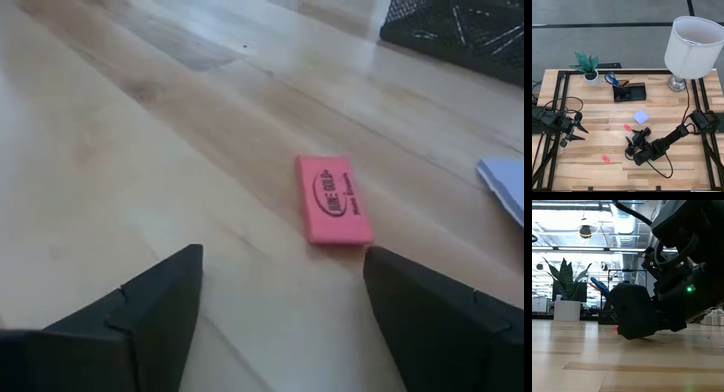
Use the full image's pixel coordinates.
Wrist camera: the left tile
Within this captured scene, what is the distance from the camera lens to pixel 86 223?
0.341 feet

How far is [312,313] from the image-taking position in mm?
93

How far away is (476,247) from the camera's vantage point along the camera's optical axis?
115 mm

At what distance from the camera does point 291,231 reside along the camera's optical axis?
11.1cm

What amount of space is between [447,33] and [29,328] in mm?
256

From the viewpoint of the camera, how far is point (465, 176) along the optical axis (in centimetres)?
14.1

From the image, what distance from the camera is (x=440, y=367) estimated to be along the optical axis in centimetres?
7.2

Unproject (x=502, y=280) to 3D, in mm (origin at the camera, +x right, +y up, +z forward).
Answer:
(72, -25, 108)

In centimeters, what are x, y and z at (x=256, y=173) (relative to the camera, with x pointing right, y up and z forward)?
(-0.2, 0.8, 12.8)

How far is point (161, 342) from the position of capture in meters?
0.067

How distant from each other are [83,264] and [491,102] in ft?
0.669

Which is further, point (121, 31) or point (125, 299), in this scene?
point (121, 31)

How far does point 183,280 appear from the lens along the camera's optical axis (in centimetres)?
8.2

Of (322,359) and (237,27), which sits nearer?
(322,359)

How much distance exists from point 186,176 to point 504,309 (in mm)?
95

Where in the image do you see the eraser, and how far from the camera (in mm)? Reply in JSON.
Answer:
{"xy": [333, 198], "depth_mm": 113}

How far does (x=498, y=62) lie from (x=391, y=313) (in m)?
0.196

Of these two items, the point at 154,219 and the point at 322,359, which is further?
the point at 154,219
